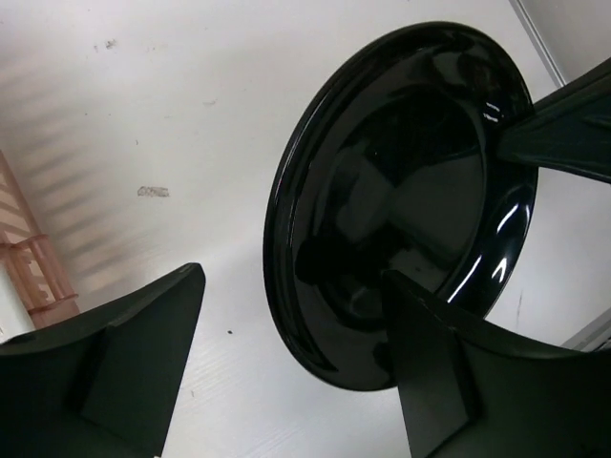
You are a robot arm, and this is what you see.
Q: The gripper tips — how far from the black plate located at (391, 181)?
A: 6.1 centimeters
